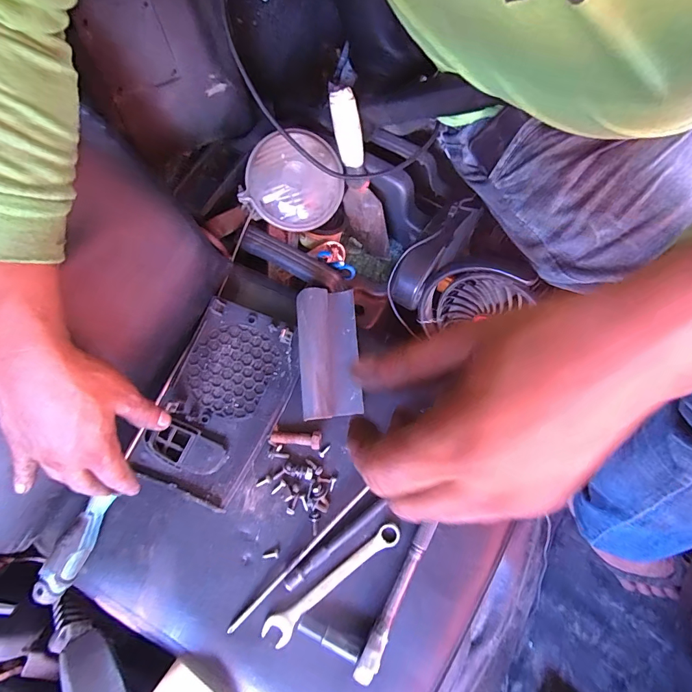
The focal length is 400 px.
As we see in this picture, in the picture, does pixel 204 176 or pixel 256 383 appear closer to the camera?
pixel 256 383

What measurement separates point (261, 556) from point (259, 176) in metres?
0.426

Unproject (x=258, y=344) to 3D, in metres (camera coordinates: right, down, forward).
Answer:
(-0.101, -0.002, 0.464)

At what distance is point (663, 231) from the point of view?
1.080 ft

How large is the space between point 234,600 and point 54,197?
393 millimetres

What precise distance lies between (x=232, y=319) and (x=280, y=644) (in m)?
0.337

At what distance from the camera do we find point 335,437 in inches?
17.77

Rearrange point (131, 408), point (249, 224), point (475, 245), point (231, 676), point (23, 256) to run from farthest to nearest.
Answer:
point (475, 245), point (249, 224), point (231, 676), point (131, 408), point (23, 256)

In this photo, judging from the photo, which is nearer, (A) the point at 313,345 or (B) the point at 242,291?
(A) the point at 313,345

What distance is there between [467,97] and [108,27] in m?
0.373

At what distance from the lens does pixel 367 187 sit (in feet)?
1.629

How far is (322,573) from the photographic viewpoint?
1.368 ft

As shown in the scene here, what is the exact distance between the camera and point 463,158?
441 mm

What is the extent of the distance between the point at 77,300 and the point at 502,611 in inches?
22.67

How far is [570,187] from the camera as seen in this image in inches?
14.23

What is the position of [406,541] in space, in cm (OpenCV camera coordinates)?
(6.3, 20.3, 42.0)

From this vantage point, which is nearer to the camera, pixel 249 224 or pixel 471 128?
pixel 471 128

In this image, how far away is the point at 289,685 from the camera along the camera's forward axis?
38.7 centimetres

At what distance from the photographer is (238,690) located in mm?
390

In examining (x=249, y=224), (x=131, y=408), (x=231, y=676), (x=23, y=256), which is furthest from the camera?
(x=249, y=224)

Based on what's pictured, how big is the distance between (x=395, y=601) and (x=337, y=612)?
0.059 m

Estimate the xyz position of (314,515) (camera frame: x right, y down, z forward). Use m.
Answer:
(-0.033, 0.180, 0.428)

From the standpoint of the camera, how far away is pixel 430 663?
0.399 m
